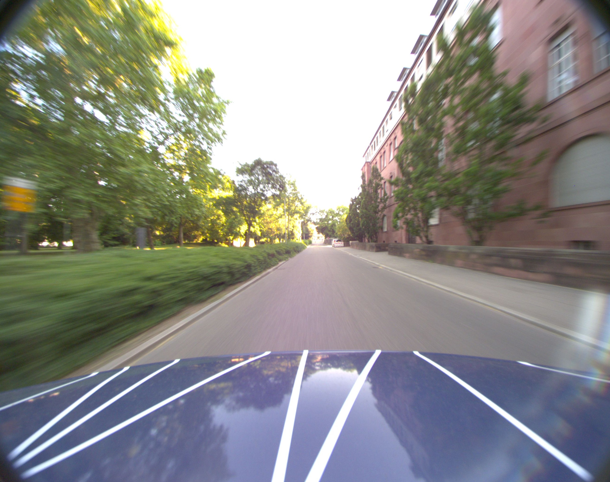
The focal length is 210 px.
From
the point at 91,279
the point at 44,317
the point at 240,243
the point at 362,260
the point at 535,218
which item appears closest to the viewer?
the point at 44,317

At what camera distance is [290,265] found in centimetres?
1529

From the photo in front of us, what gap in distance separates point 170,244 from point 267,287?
57.2 meters

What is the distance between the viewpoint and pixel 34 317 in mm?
2552

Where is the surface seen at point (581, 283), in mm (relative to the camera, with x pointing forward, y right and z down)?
(5316, 6840, 997)

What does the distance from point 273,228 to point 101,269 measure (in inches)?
1902

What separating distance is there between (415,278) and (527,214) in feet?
15.4

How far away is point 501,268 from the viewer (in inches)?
300

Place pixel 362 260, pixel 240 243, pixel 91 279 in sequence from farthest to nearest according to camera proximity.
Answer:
pixel 240 243
pixel 362 260
pixel 91 279

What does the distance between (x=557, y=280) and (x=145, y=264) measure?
11236 millimetres

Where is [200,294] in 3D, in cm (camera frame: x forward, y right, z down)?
(563, -278, 133)

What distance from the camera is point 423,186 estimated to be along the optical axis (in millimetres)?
11116

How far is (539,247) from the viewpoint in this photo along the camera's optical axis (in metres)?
9.12

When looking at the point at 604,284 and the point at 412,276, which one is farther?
the point at 412,276

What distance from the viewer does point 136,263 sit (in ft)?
19.3

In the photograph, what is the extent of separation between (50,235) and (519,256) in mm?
47979

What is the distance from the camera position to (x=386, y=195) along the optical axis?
1061 inches

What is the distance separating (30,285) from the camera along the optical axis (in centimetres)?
336

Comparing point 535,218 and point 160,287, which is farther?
point 535,218

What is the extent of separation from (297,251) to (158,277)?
894 inches

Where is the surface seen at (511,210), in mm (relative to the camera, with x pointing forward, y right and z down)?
(10464, 10027, -1584)

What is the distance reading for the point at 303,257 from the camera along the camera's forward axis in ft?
73.4

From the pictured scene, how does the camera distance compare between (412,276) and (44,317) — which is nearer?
(44,317)
